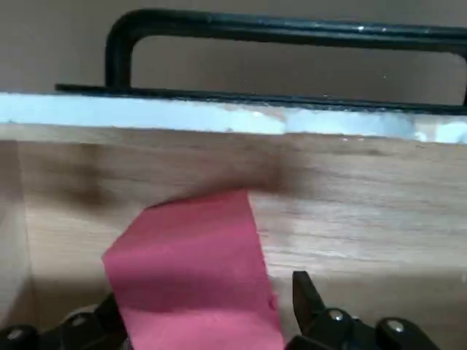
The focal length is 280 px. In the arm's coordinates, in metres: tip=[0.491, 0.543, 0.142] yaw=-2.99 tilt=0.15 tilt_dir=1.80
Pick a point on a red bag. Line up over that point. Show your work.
Red bag: at (193, 277)
Where the gripper would land: (218, 275)
Gap right in the image ≈ -0.008 m
Gap up in the image ≈ 0.027 m
Image right, in the arm's axes = (cos(yaw), sin(yaw)) = (cos(-2.99), sin(-2.99)) = (-0.989, -0.151)
Image up, in the arm's axes = (-sin(yaw), cos(yaw)) = (0.151, -0.989)
Move = gap right × image right + gap up × image up = -0.008 × (-0.989, -0.151) + 0.027 × (0.151, -0.989) = (0.012, -0.025) m
Goal = tip + move = (0.491, 0.543) + (0.012, -0.025) = (0.503, 0.518) m
Length of the move = √(0.012² + (-0.025)²) = 0.028 m
Lined up already (within 0.02 m)? 0.028 ≥ 0.02, so no
